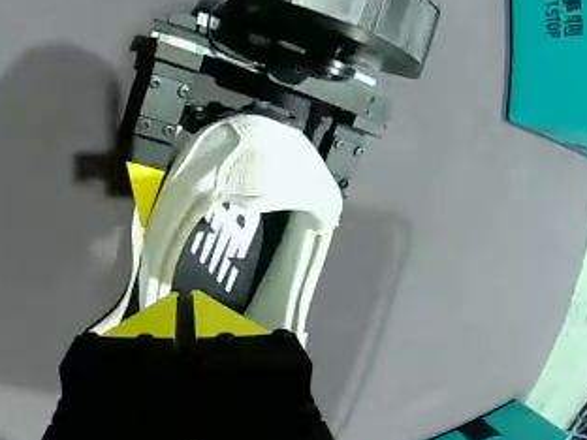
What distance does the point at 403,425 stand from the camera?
1.368ft

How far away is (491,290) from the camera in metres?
0.41

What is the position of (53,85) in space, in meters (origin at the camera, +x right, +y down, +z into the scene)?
(-0.137, -0.076, 0.191)

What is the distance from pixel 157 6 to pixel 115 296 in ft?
0.62

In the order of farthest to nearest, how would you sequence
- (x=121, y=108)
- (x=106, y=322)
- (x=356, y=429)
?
(x=356, y=429), (x=106, y=322), (x=121, y=108)

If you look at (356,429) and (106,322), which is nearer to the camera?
(106,322)

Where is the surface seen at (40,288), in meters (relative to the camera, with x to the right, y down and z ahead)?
(-0.158, 0.051, 0.218)

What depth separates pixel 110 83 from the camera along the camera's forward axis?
0.672ft

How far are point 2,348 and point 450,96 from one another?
0.40 meters

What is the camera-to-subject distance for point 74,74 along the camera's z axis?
0.637 ft

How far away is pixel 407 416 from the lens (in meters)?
0.41

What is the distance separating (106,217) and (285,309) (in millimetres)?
122

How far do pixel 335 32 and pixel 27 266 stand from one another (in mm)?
222

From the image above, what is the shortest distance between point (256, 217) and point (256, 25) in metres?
0.10

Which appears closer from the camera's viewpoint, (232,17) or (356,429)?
(232,17)

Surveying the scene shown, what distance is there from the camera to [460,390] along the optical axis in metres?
0.45

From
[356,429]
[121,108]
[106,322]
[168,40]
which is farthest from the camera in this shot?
[356,429]

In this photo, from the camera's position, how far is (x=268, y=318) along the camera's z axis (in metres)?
0.21

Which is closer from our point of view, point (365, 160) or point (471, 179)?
point (365, 160)

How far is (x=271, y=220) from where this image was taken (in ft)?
0.72

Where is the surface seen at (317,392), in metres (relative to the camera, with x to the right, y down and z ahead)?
(0.029, 0.154, 0.337)

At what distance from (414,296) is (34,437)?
0.35 m

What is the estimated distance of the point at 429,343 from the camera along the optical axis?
15.13 inches
